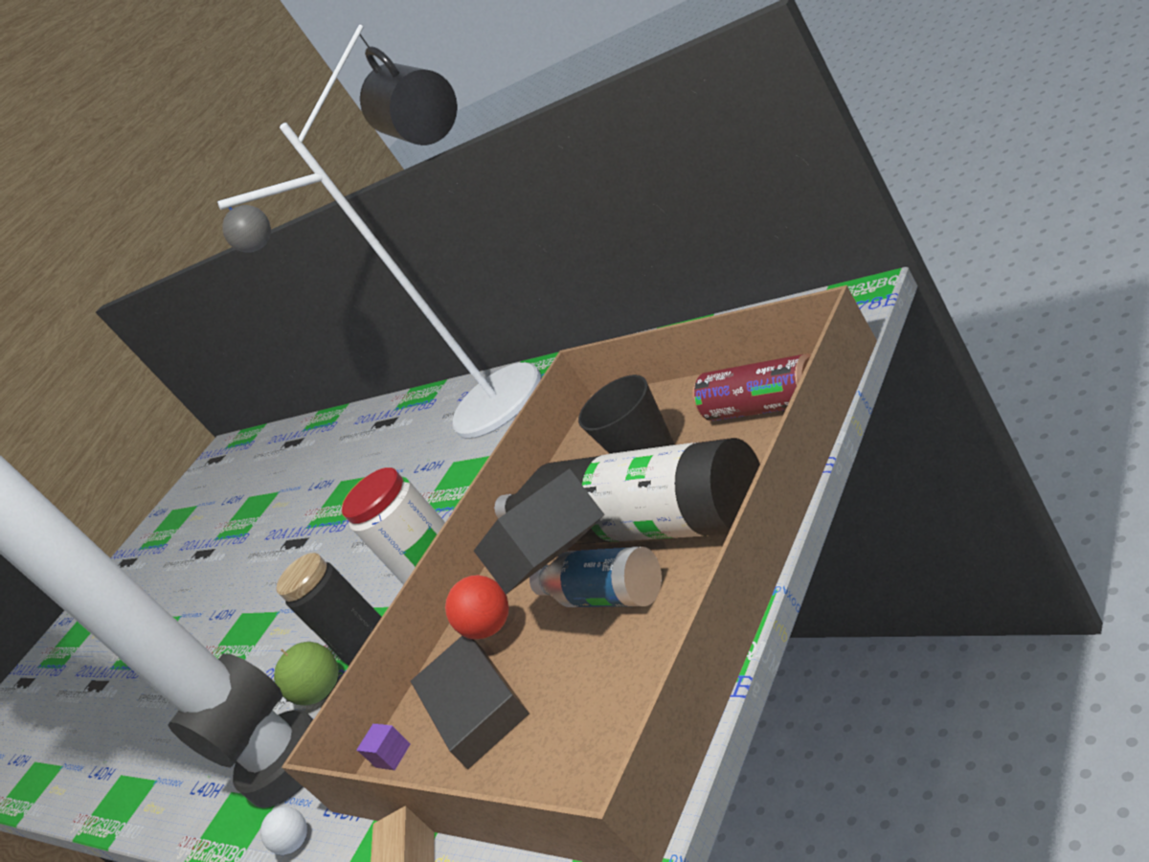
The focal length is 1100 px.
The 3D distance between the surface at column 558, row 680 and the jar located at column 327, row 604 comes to 1 ft.
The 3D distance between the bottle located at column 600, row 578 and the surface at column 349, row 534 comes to 2 ft.
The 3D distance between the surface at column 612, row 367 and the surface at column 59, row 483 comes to 8 ft.
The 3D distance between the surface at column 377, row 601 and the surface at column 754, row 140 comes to 2 ft.
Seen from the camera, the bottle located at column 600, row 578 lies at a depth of 3 ft.
